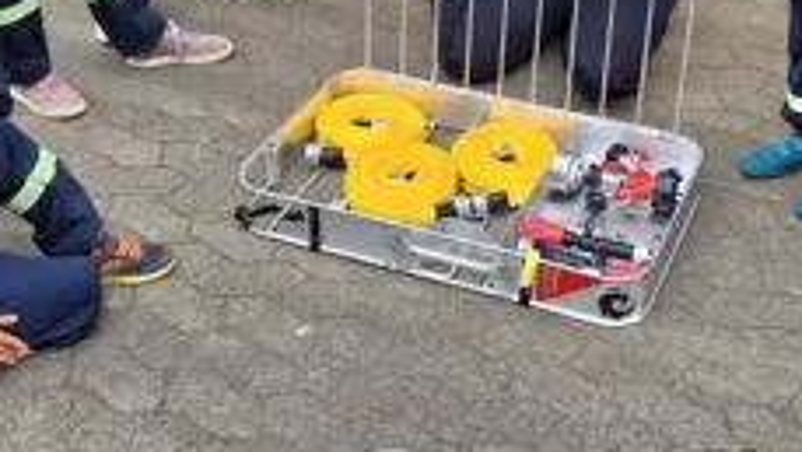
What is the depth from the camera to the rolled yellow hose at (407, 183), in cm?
365.2
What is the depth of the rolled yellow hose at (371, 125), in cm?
390.2
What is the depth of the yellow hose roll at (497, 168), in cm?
380.3
